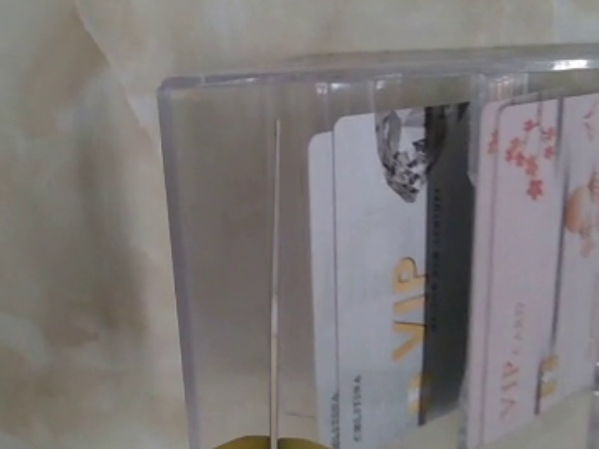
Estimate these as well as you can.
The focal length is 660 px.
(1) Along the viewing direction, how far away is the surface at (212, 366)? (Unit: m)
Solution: Its depth is about 0.224 meters.
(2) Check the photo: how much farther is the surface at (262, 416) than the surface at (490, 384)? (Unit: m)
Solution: By about 0.064 meters.
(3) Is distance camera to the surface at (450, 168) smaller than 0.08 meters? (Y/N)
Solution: N
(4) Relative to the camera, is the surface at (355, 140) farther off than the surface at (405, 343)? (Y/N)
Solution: N
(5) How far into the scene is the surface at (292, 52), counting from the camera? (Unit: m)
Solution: About 0.193 meters from the camera.
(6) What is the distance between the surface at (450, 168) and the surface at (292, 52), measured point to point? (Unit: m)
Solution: Looks like 0.062 meters.
